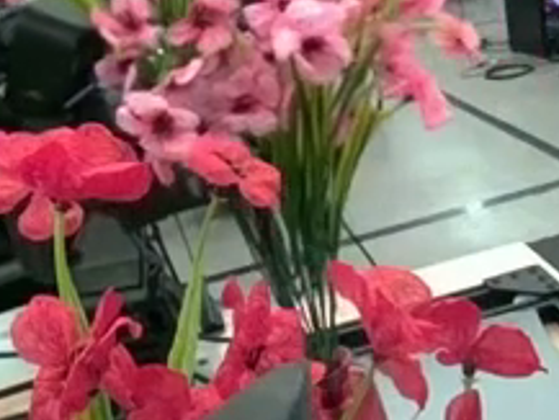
What's the z-distance of the spot at (483,282) from the camera? (Unit: millimeters) approximately 828 millimetres
Work out which of the spot at (52,124) and the spot at (197,29) is closer to the camera. the spot at (197,29)
farther from camera: the spot at (508,122) or the spot at (312,212)? the spot at (508,122)
How far does the spot at (382,300) lie from the point of view of this shot? (Unit: millimeters) approximately 184 millimetres
does the camera sit more than 81 millimetres from the spot at (501,338)
Return a boolean. true
The spot at (483,282) and the spot at (501,338): distance? (Unit: millimeters) approximately 651 millimetres
